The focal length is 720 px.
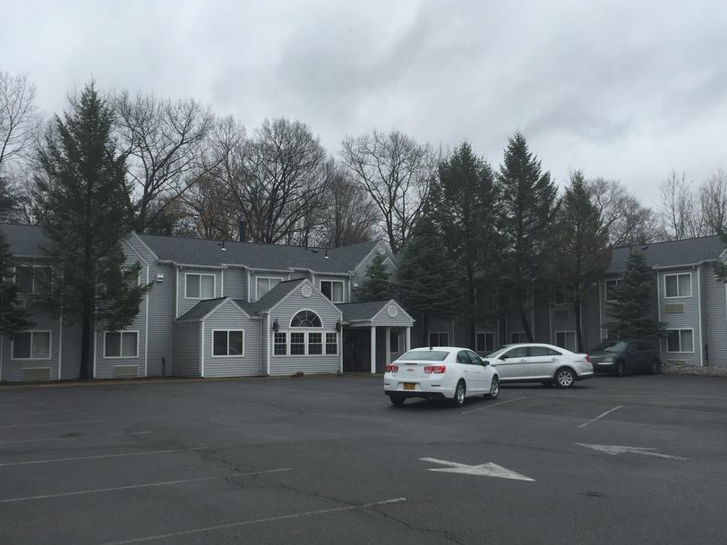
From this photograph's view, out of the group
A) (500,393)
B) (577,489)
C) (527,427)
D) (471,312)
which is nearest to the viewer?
(577,489)

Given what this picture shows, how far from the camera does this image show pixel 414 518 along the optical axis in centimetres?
696

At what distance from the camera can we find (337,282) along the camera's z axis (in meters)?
43.6

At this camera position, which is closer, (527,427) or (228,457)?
(228,457)

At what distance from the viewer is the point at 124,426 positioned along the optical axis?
1478 cm

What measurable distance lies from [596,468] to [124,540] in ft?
20.2

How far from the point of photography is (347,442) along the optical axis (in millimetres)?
12147

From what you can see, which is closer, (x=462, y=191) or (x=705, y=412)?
(x=705, y=412)

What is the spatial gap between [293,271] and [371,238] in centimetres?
1936

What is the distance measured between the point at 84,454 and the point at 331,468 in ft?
13.8

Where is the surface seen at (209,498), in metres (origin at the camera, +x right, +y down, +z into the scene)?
(-1.72, 2.52, 7.97)

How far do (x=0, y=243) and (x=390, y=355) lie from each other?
20.3 m

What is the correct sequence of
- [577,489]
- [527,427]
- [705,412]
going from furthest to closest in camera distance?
[705,412] > [527,427] > [577,489]

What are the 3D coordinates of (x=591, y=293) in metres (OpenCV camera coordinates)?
(13.87, 1.26, 43.59)

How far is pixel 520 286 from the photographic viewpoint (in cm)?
4381

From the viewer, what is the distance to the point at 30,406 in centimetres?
1933

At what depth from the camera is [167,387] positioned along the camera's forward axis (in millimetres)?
27642

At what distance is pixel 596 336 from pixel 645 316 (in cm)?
517

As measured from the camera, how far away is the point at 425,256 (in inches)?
1741

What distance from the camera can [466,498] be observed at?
7.79 metres

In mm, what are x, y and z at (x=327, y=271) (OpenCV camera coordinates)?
(-2140, -43, 42799)

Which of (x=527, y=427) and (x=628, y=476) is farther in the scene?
(x=527, y=427)

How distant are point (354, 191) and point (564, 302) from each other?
2161cm
